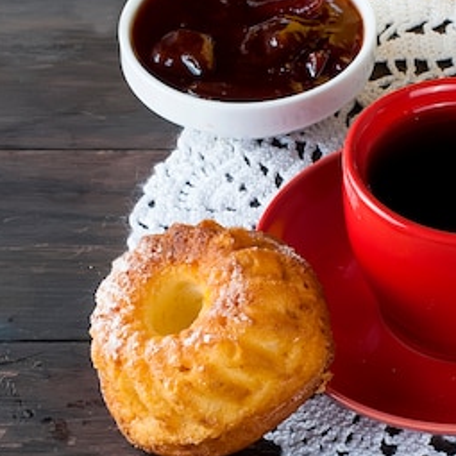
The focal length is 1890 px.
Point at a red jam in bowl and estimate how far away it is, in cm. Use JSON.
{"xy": [245, 33], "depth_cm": 69.7}
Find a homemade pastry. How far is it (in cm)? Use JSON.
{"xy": [208, 340], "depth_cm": 57.3}
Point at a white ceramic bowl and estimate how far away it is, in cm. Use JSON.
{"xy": [249, 109], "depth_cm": 66.9}
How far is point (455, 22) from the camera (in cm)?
73.6
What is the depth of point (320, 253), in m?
0.644
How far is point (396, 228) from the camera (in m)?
0.567
